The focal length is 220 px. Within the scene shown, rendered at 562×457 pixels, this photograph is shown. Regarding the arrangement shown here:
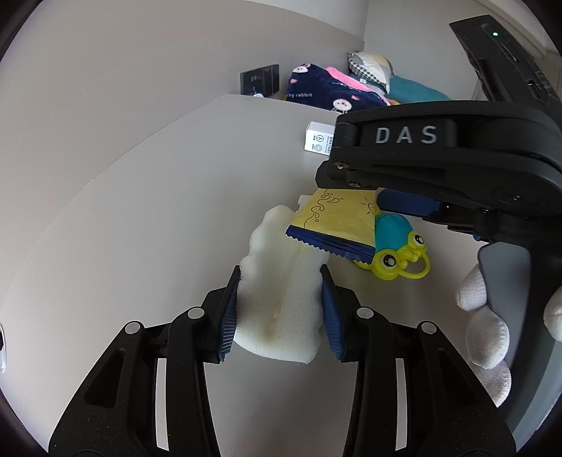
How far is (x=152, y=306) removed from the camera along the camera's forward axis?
0.380 feet

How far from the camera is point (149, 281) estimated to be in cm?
12.7

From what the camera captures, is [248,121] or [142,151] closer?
[142,151]

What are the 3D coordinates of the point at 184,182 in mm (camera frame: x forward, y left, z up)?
(194, 95, 41)

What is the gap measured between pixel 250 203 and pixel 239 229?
0.094 ft

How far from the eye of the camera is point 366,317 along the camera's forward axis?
0.071 metres

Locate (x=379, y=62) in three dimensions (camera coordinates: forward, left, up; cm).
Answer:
(127.1, -80.2, 132.8)

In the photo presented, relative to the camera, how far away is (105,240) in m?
0.144

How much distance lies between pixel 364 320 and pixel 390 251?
0.068 metres

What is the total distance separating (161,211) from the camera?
16.9cm

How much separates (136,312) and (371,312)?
0.454 feet

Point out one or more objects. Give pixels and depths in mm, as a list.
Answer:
- wrapper (334, 225): 113 mm
- toy (397, 246): 124 mm
- grey table (140, 229): 155 mm

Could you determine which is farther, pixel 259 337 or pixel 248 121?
pixel 248 121

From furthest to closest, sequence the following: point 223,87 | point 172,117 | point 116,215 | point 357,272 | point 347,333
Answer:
point 223,87, point 172,117, point 116,215, point 357,272, point 347,333

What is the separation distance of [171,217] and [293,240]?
11.3cm

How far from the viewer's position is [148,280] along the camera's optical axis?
12.7cm

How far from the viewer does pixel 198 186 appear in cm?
19.1

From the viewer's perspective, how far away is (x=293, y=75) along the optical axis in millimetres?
481
